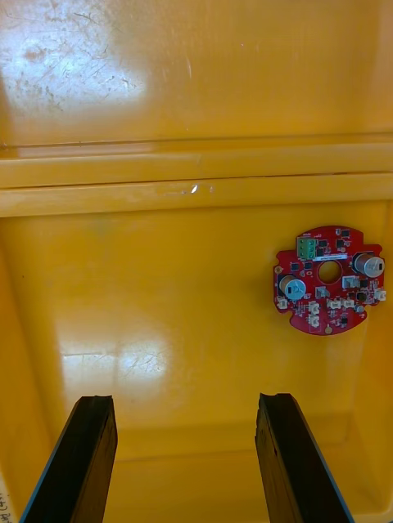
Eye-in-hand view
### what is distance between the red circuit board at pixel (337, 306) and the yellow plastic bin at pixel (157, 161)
18.9 centimeters

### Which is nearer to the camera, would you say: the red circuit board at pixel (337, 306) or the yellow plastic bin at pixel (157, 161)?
the yellow plastic bin

